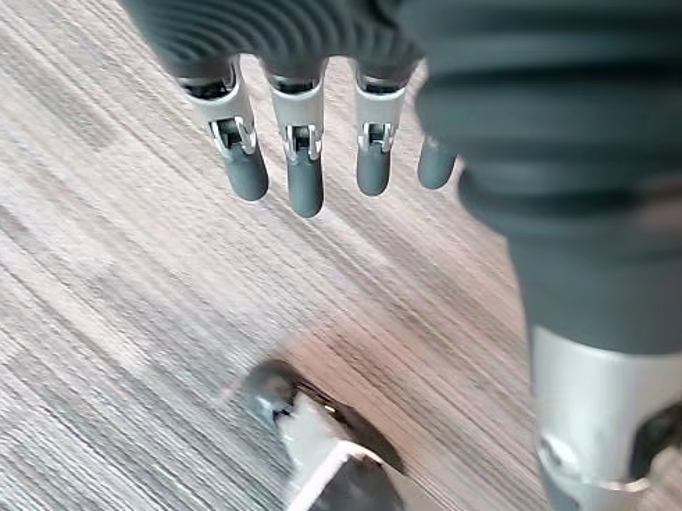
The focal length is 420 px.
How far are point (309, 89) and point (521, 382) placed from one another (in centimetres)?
46.9

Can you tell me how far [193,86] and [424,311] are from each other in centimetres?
42.7

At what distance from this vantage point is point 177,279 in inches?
19.22

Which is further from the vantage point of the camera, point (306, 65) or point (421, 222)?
point (421, 222)

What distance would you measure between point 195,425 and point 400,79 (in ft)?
1.451

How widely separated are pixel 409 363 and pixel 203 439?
24.4 centimetres

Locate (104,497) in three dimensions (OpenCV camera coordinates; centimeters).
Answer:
(-24.3, 25.0, 42.6)

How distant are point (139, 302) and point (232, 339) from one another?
115 mm

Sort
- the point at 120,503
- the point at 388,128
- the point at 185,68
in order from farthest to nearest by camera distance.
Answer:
the point at 120,503, the point at 388,128, the point at 185,68

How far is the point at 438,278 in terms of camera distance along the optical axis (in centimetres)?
50.9

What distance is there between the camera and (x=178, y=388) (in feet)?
1.526

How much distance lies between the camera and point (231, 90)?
120 mm

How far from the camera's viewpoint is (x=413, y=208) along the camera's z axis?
1.724ft

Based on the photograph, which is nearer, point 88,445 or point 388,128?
point 388,128

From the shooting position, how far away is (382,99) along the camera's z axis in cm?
14.6

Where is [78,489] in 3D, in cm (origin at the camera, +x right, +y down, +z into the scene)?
(-26.9, 24.0, 42.4)

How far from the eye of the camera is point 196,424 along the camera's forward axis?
1.505 ft

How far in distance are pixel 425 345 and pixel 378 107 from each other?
0.382 m

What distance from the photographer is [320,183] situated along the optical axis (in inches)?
6.99

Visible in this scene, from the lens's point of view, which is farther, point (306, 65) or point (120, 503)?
point (120, 503)

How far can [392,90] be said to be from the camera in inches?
5.59

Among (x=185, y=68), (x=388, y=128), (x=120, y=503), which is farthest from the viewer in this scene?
(x=120, y=503)

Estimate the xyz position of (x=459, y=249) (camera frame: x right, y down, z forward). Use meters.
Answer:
(0.147, -0.008, 0.522)
